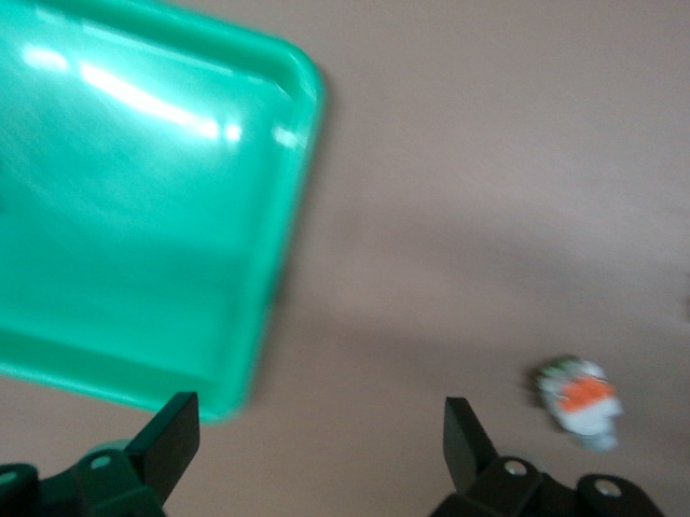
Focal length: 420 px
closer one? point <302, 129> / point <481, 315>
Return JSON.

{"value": "point <302, 129>"}

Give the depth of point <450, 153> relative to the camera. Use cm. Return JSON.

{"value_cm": 27.5}

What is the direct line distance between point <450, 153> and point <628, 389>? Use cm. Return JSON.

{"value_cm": 23.2}

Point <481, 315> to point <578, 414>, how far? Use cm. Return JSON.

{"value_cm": 9.5}

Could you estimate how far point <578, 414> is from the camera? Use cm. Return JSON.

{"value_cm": 29.1}

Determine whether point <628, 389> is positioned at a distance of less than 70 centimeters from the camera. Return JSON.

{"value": true}

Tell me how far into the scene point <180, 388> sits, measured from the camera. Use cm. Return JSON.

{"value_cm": 29.6}

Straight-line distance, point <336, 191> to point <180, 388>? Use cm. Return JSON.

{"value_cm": 17.8}

